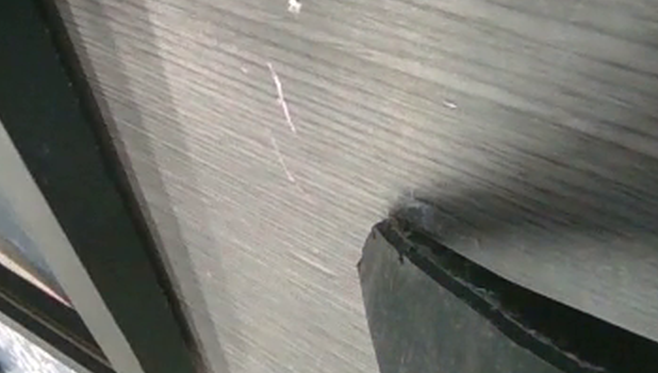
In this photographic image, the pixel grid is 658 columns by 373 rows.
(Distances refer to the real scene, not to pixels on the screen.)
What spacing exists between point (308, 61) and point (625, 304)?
59 millimetres

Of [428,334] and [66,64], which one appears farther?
[66,64]

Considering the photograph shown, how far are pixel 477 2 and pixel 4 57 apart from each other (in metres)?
0.104

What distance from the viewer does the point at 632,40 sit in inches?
3.74

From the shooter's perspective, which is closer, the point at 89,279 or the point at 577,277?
the point at 577,277

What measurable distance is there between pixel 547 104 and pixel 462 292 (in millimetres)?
26

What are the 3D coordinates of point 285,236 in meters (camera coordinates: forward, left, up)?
(0.185, 0.010, -0.011)

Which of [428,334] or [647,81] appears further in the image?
[428,334]

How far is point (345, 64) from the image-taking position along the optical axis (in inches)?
4.93

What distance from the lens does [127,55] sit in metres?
0.162

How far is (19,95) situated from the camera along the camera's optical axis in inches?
6.71

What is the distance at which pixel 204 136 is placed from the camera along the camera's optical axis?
0.557 ft

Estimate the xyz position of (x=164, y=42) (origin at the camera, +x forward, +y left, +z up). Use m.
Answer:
(0.149, 0.030, 0.027)

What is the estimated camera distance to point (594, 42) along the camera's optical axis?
98 millimetres

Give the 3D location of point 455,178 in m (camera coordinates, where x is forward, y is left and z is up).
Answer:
(0.132, -0.018, 0.002)

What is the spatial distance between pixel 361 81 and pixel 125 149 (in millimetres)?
93

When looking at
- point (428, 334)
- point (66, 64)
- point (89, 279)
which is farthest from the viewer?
point (89, 279)

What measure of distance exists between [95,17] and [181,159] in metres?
0.041

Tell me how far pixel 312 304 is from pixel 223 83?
0.251ft

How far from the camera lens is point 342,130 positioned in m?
0.140

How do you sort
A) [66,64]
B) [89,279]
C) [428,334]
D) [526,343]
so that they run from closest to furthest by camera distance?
[526,343] → [428,334] → [66,64] → [89,279]

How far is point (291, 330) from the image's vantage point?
0.230m

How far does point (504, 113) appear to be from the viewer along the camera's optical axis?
115mm
